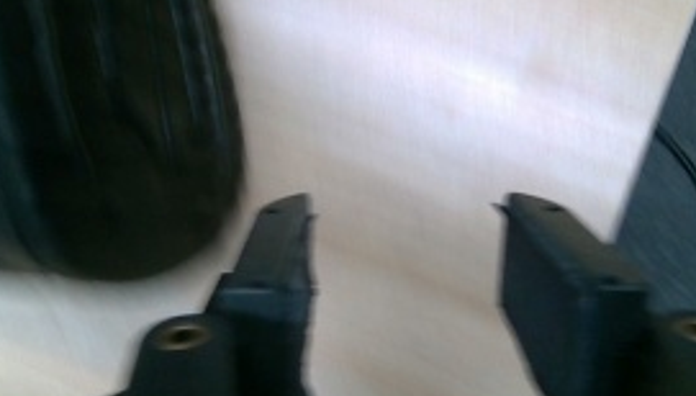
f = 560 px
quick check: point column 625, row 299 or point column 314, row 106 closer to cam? point column 625, row 299
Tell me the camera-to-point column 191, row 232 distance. 144 mm
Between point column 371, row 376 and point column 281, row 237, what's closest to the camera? point column 281, row 237
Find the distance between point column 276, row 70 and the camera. 183 mm
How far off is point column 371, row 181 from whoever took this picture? 173 mm
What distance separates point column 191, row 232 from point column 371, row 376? 66 mm
